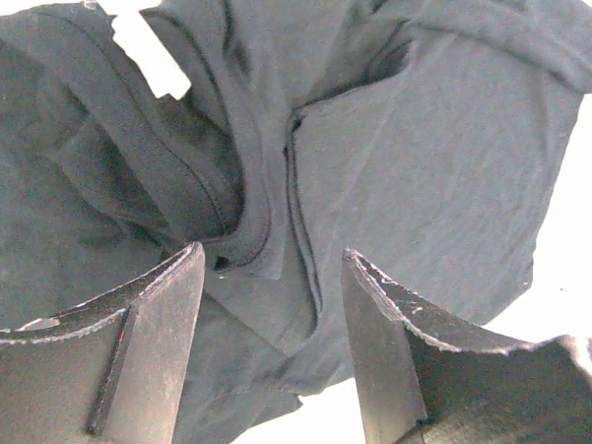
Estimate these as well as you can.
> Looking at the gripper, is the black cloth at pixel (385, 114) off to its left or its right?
right
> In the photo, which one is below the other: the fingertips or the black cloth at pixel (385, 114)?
the fingertips
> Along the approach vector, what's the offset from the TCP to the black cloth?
about 0.139 m
